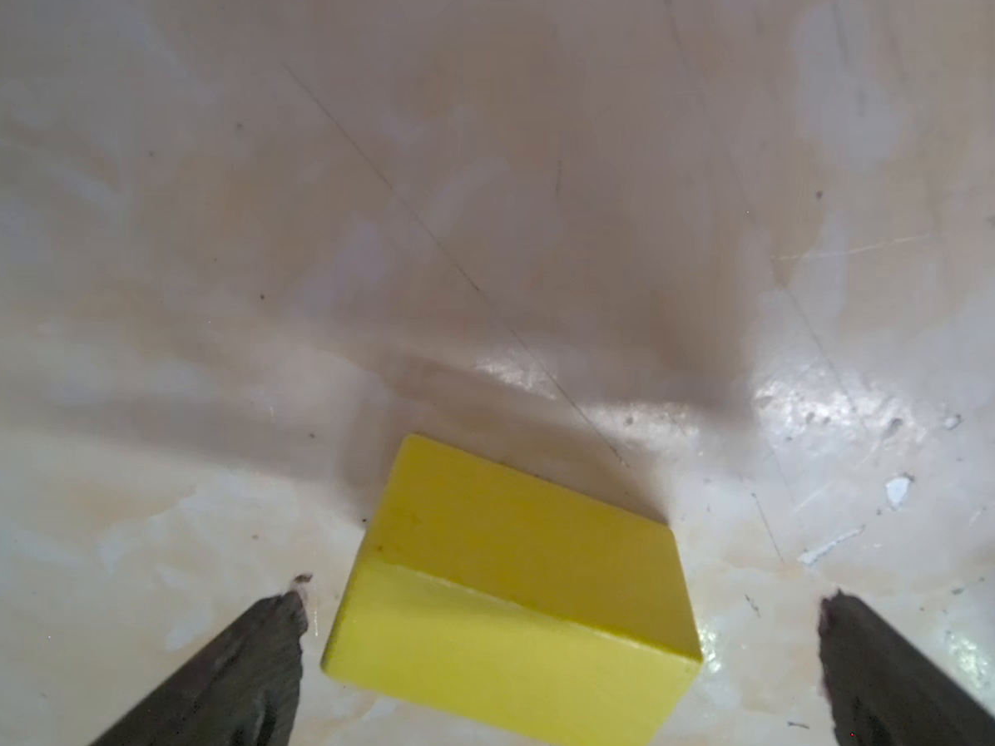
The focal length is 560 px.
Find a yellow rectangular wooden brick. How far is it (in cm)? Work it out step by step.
Pixel: (512, 612)
Edge pixels: (360, 551), (697, 669)
Size in pixels = sqrt((697 - 360)**2 + (669 - 551)**2) = 357 px
Actual size ~ 5.8 cm
Distance from the camera = focal length * actual size / size in pixels = 560 * 5.8 / 357 = 9.1 cm
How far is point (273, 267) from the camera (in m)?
0.096
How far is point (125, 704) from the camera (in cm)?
14.3
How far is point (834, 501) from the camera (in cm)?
11.5
